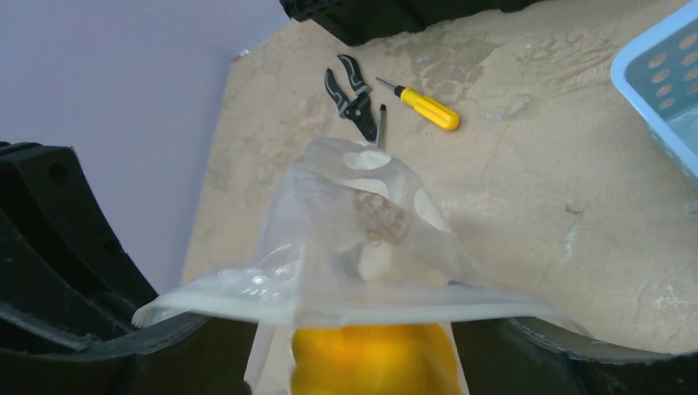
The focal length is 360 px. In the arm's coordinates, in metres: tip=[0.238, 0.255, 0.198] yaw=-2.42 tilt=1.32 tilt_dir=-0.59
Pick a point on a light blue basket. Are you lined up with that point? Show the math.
Light blue basket: at (655, 63)
Spot straight below the gripper: (528, 329)
Offset right in the image: about 0.126 m
Offset up in the image: about 0.121 m
Image right, in the arm's axes = (cos(yaw), sin(yaw)) = (cos(-2.42), sin(-2.42)) = (-0.751, -0.661)
Image up, in the arm's axes = (-sin(yaw), cos(yaw)) = (0.661, -0.751)
Move = offset right * image right + offset up * image up = 0.126 * (-0.751, -0.661) + 0.121 * (0.661, -0.751) = (-0.015, -0.174) m
Target = tip + move = (0.238, 0.255) + (-0.015, -0.174) = (0.223, 0.081) m
Distance to move = sqrt((-0.015)^2 + (-0.174)^2) = 0.175 m
Lined up (within 0.02 m)? 0.175 >= 0.02, so no
